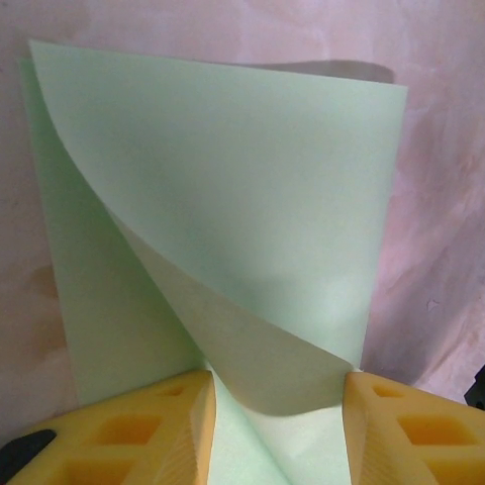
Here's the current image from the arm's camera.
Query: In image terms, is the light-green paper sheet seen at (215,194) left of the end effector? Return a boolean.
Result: true
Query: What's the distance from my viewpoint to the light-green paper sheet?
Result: approx. 79 mm
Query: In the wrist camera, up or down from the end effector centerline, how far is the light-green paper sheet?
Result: up by 46 mm
